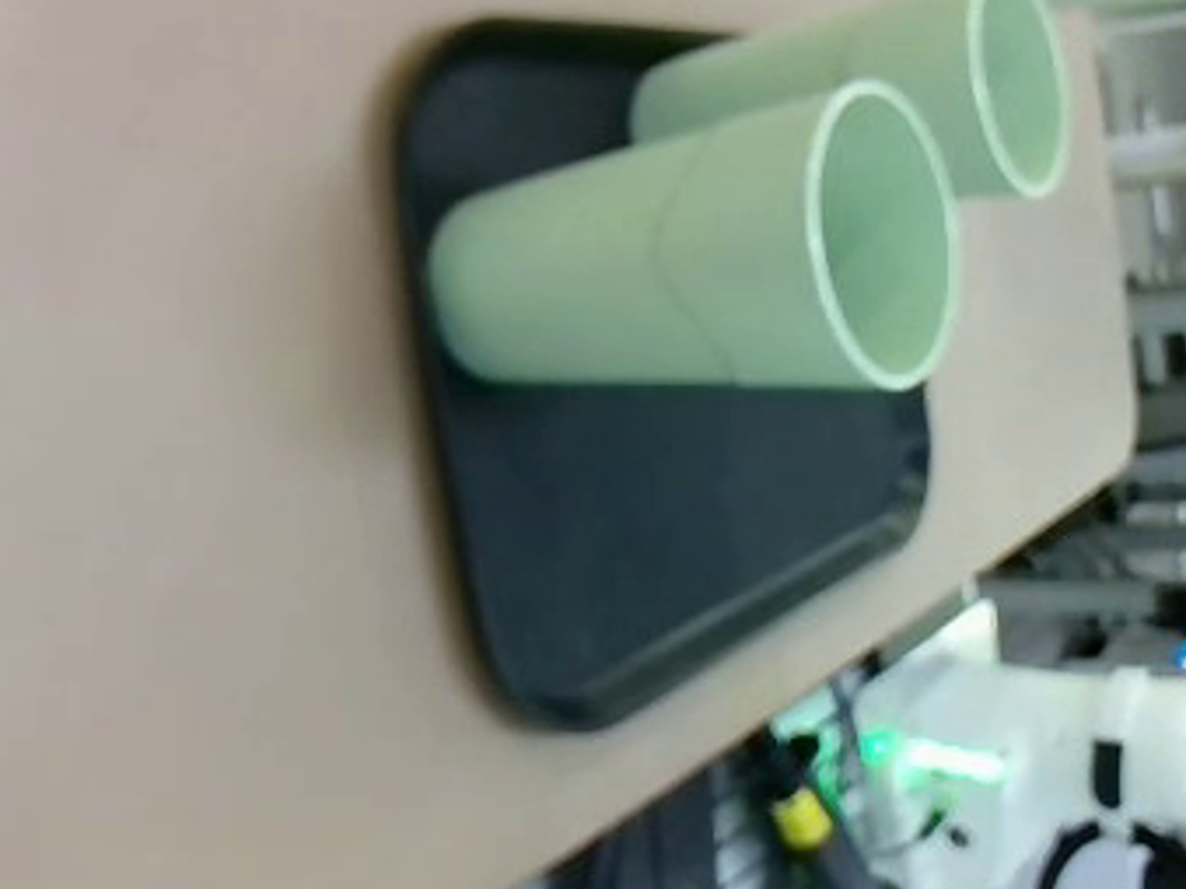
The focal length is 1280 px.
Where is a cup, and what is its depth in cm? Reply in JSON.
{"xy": [767, 250], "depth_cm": 32.6}
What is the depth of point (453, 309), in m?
0.410
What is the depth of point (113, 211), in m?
0.317
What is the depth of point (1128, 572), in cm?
251.8
